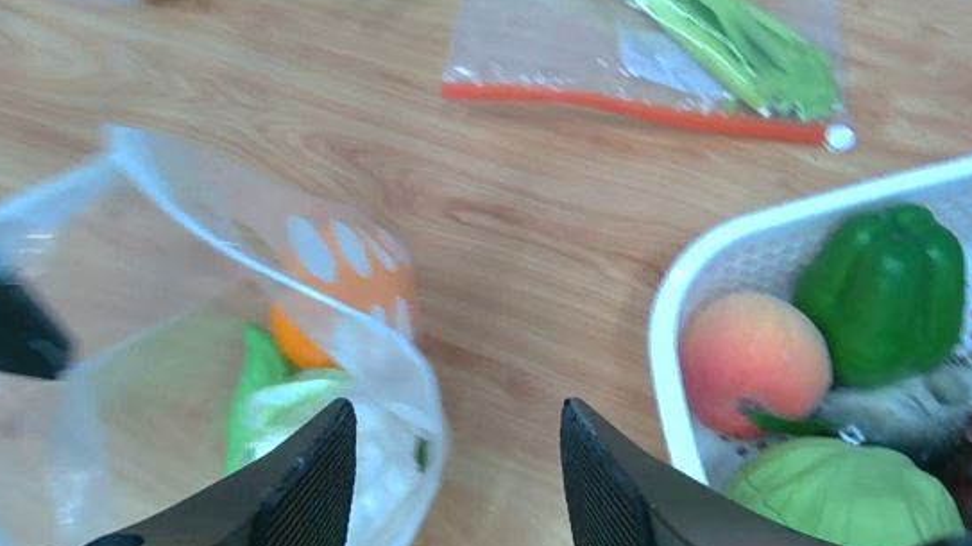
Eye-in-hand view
end effector tip to the green pepper @ x=883, y=290 distance ... 26.2 centimetres.
